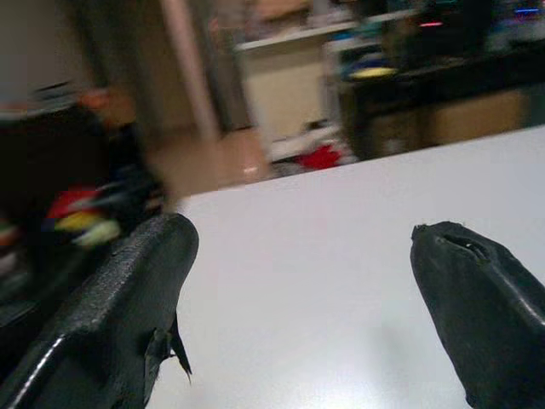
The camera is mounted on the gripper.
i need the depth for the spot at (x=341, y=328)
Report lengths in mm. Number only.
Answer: 332
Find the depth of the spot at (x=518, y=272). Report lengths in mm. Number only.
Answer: 68
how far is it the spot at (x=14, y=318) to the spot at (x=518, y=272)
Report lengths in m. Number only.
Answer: 1.167
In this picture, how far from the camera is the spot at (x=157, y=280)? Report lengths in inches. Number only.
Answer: 2.9
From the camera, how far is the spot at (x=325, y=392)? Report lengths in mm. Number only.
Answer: 278
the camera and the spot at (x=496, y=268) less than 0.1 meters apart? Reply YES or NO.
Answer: YES.
